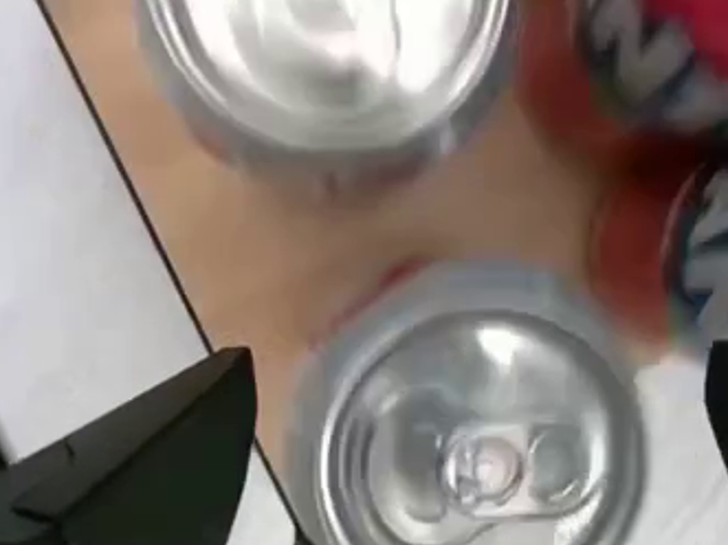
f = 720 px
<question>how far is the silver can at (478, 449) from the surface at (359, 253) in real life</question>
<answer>approximately 5.5 inches</answer>
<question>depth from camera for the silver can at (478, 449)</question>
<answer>approximately 3.7 inches</answer>
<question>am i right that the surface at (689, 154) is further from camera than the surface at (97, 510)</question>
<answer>yep</answer>
